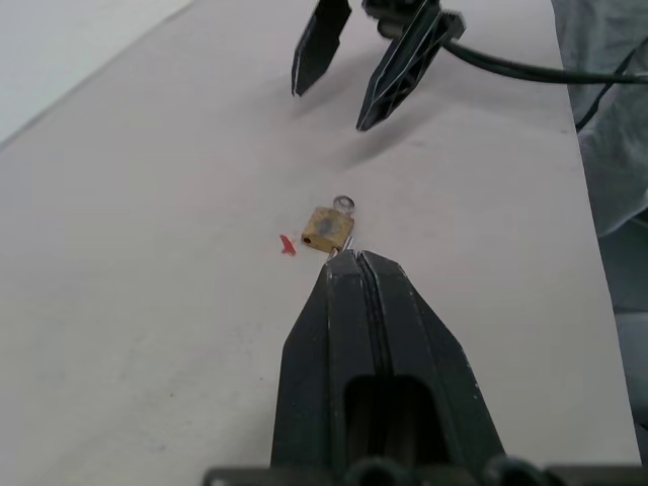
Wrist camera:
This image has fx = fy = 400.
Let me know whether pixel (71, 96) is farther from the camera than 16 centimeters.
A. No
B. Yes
B

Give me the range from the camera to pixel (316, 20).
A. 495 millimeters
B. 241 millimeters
B

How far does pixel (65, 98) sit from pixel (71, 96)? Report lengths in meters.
0.005 meters

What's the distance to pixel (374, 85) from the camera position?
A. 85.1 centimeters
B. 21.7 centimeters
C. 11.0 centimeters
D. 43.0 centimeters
B

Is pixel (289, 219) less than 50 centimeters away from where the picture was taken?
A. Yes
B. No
A

